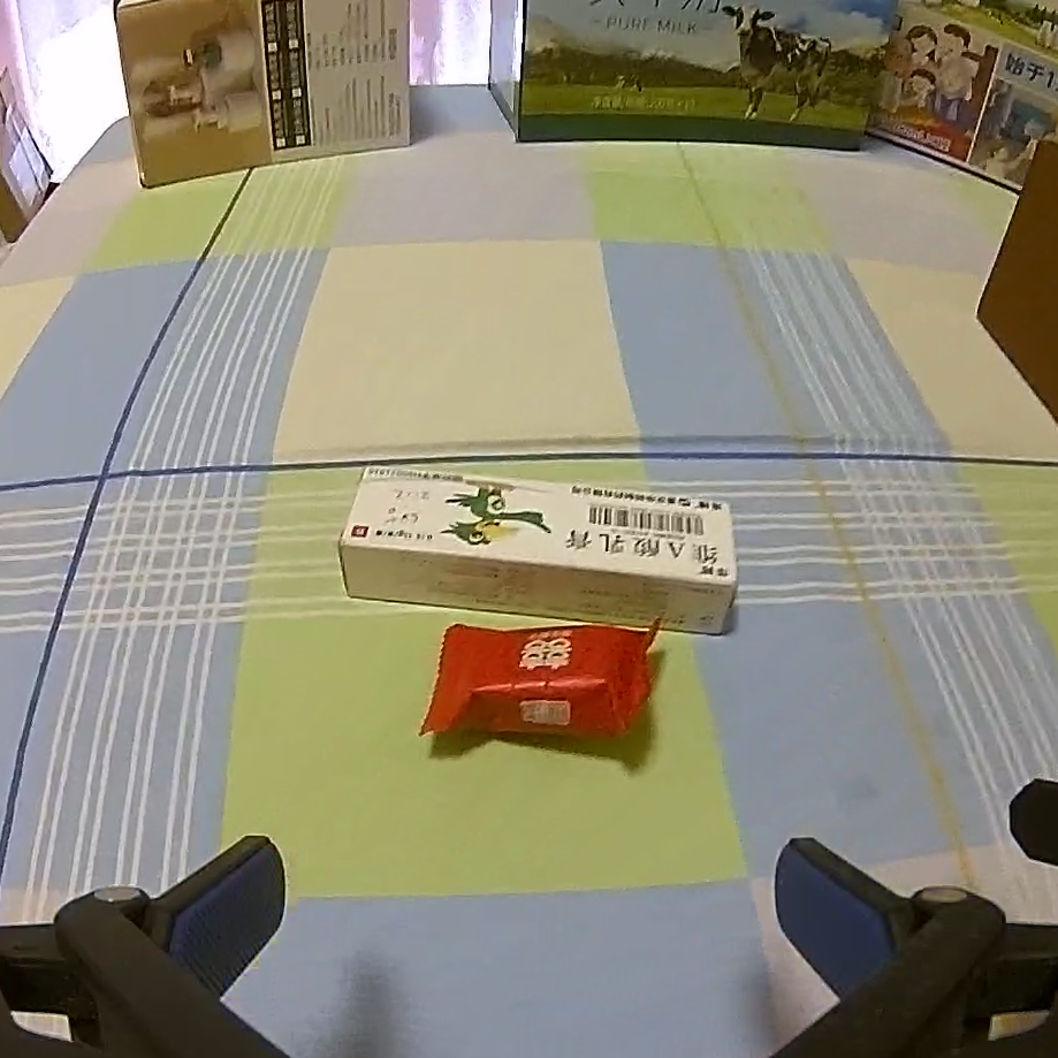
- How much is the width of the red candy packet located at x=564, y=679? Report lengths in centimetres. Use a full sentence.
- Width-wise, the red candy packet located at x=564, y=679 comes in at 2.9 centimetres.
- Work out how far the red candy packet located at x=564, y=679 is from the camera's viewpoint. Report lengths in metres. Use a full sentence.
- The camera is separated from the red candy packet located at x=564, y=679 by 0.234 metres.
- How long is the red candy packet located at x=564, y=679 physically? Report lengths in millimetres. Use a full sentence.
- At its longest, the red candy packet located at x=564, y=679 measures roughly 60 millimetres.
